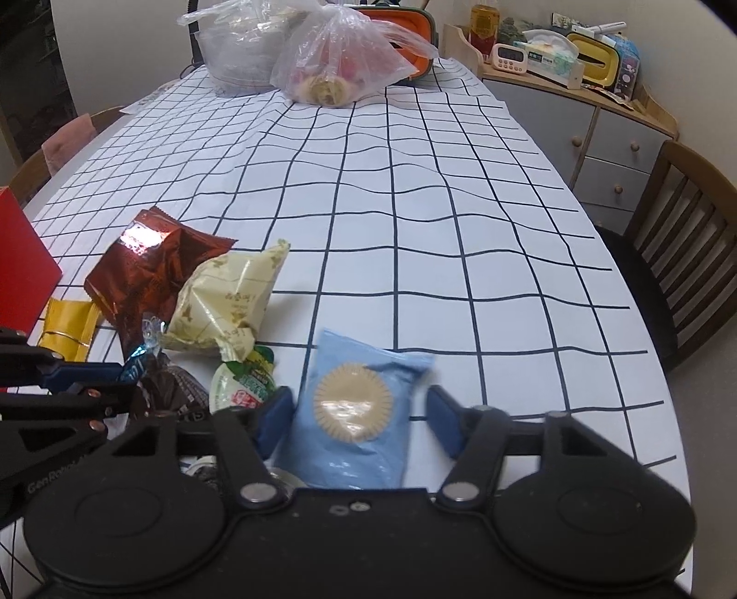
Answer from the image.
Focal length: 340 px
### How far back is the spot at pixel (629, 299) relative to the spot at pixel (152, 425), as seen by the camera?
It's 12.7 centimetres deeper.

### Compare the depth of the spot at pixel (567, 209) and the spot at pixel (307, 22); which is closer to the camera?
That would be the spot at pixel (567, 209).

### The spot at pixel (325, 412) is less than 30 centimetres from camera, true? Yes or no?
Yes.

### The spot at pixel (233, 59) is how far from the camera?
Around 44.0 centimetres.

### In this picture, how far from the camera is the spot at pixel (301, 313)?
The camera is 20.0 centimetres from the spot at pixel (301, 313).

